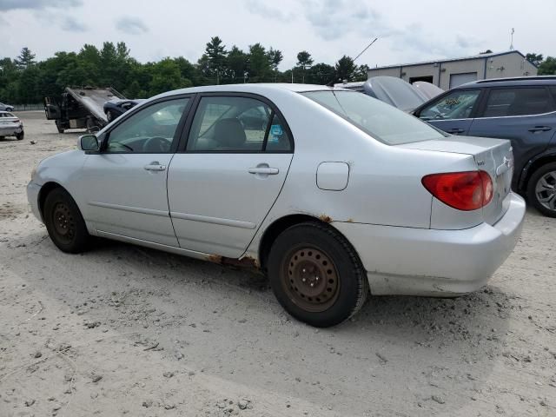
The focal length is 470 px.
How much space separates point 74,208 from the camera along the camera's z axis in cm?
459

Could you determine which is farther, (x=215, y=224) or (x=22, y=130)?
(x=22, y=130)

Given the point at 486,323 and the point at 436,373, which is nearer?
the point at 436,373

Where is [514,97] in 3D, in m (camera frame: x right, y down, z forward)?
(3.21, -1.50, 6.32)

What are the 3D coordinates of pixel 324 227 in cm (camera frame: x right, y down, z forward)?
(30, 12, 297)

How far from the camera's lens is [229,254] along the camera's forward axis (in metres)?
3.49

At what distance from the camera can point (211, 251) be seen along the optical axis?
11.8ft

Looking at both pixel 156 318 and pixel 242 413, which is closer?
pixel 242 413

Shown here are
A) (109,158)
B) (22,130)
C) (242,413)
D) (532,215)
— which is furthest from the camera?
(22,130)

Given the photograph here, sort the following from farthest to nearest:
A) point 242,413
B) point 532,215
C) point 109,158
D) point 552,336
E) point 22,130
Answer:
point 22,130, point 532,215, point 109,158, point 552,336, point 242,413

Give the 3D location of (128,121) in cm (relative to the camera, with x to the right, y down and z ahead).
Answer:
(-137, -80, 427)

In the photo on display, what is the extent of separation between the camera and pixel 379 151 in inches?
110

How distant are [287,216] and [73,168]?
2.51 metres

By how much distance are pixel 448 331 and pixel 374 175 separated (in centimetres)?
123

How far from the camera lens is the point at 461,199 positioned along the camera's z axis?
2.60 meters

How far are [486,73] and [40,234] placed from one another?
2045 centimetres

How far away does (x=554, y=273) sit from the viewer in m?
4.08

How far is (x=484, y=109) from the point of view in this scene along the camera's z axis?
652 centimetres

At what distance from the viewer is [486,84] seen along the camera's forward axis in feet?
21.7

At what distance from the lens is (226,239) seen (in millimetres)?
3455

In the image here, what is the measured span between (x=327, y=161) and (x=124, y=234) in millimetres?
2213

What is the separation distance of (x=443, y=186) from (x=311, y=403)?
54.0 inches

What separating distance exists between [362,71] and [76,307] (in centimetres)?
7562
